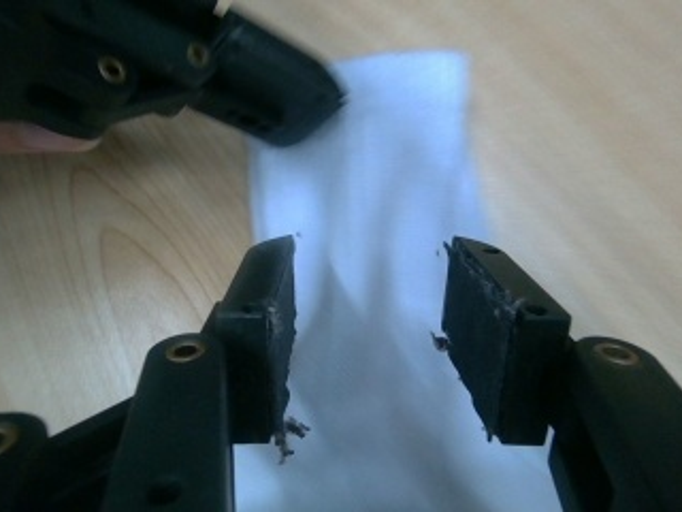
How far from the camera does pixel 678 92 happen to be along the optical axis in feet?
0.520

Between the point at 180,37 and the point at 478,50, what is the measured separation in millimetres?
111

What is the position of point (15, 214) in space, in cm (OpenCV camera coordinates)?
(-11.0, -1.4, 15.2)

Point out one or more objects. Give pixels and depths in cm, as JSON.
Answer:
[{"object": "sock", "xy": [386, 150], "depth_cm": 14.7}]

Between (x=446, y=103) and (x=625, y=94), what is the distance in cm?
6.2

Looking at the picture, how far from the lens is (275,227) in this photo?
14.5 centimetres

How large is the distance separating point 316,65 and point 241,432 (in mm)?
97

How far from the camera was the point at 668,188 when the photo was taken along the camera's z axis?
5.77 inches

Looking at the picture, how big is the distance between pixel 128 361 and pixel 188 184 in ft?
0.194

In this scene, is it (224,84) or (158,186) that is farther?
(158,186)

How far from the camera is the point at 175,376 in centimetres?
6.3

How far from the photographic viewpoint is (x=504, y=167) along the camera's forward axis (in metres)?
0.151

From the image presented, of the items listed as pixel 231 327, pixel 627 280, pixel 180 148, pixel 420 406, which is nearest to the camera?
pixel 231 327

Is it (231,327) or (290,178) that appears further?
(290,178)

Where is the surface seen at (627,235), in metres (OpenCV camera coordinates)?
(0.086, -0.006, 0.142)

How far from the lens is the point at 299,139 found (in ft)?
0.461

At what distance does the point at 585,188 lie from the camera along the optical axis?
148mm

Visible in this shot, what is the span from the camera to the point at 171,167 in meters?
0.156
